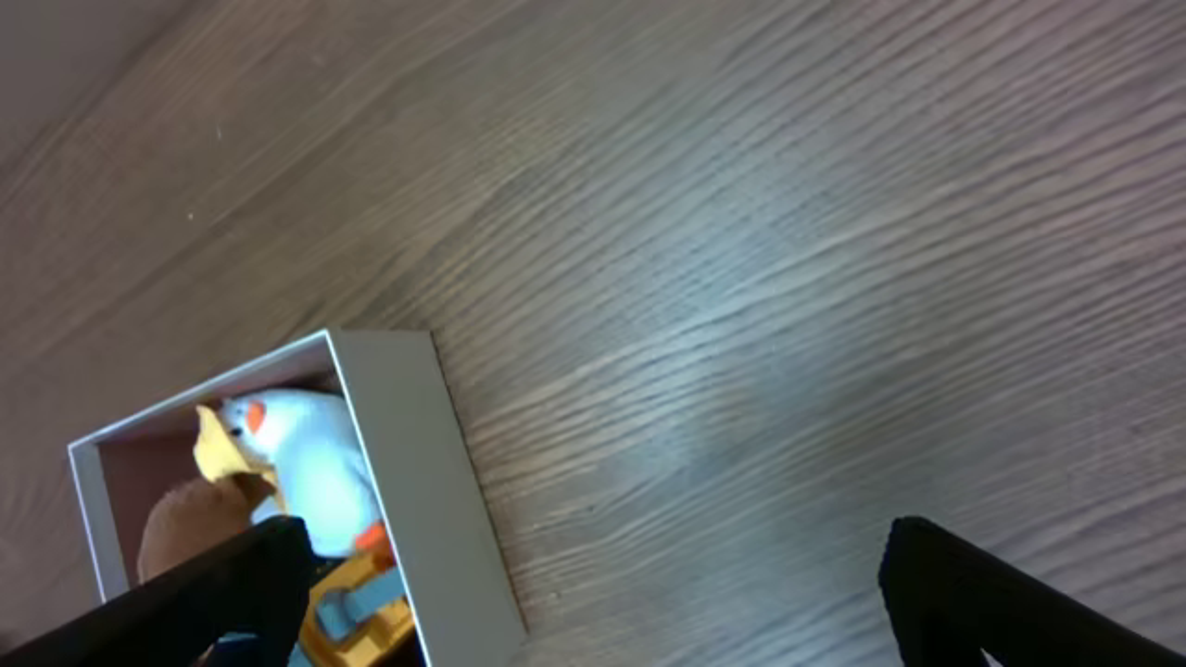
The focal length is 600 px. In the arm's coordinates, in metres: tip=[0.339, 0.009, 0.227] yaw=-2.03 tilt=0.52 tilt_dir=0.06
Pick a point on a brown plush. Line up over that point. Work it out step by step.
Brown plush: pixel (199, 515)
Where the gripper would land: (710, 404)
Error right in the picture ≈ -0.280 m
Error up in the picture ≈ -0.067 m
Picture right, in the arm's axes = (cos(yaw), sin(yaw)) = (cos(-2.03), sin(-2.03)) = (-0.443, -0.896)
Picture up, in the arm's axes = (-sin(yaw), cos(yaw)) = (0.896, -0.443)
Move = error right * picture right + error up * picture up = -0.280 * (-0.443, -0.896) + (-0.067) * (0.896, -0.443) = (0.064, 0.281) m
Goal = tip + move = (0.339, 0.009) + (0.064, 0.281) = (0.403, 0.290) m
Length of the move = sqrt(0.064^2 + 0.281^2) = 0.288 m
Lined up to begin with (within 0.02 m)? 0.288 >= 0.02, so no
